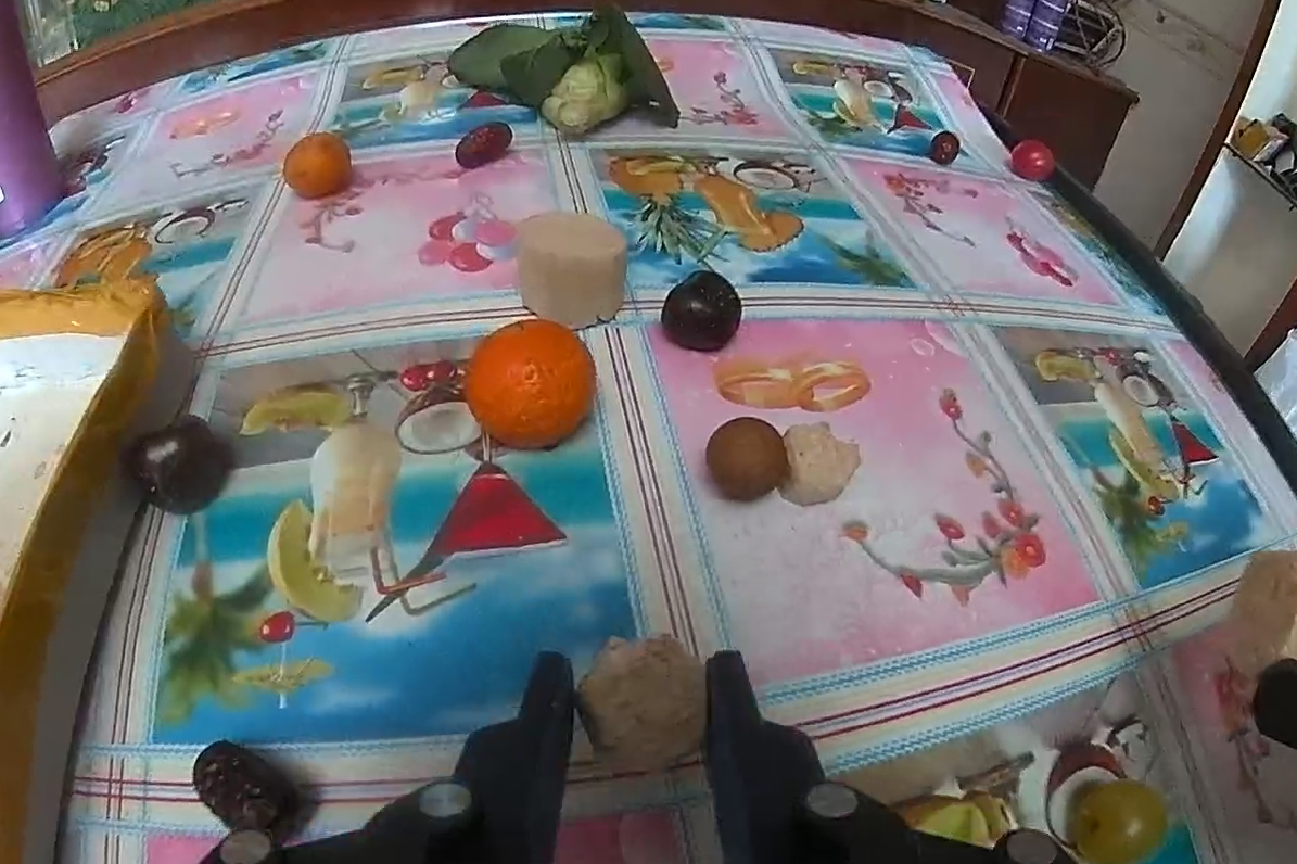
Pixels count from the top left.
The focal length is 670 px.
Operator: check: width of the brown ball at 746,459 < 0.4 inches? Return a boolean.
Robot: False
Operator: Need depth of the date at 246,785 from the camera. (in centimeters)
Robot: Maybe 10.7 centimeters.
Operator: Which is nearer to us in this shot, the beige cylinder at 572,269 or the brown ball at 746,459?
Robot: Should be the brown ball.
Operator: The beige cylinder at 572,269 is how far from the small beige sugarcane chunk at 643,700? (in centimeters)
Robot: Best guess: 13.3 centimeters.
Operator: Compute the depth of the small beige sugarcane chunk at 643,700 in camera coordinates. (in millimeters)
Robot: Maybe 111 millimeters.
